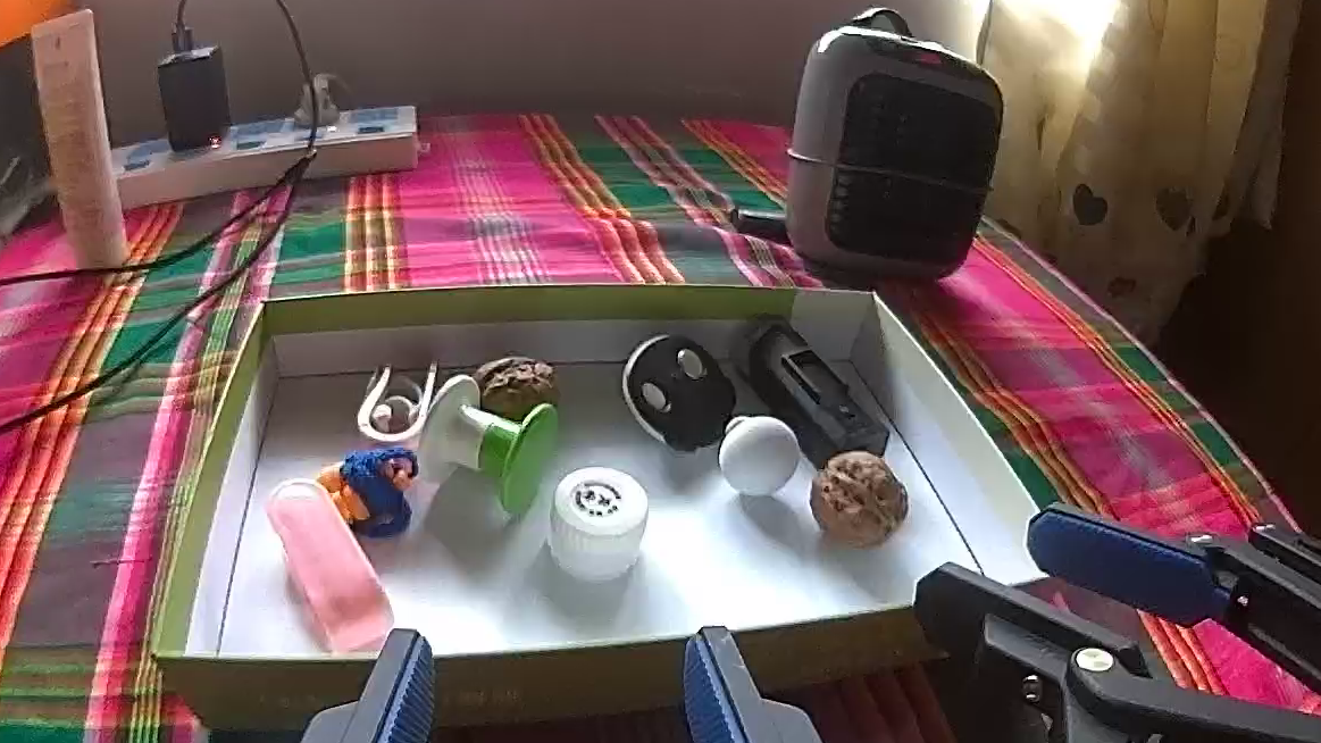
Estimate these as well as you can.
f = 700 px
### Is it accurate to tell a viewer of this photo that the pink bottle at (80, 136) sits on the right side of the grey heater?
no

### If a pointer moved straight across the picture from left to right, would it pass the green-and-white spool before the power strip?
no

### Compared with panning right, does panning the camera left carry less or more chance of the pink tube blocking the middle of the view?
more

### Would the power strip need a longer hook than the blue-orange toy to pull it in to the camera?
yes

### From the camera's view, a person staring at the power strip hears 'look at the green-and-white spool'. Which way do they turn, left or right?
right

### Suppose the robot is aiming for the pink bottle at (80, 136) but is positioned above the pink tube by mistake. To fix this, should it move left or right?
left

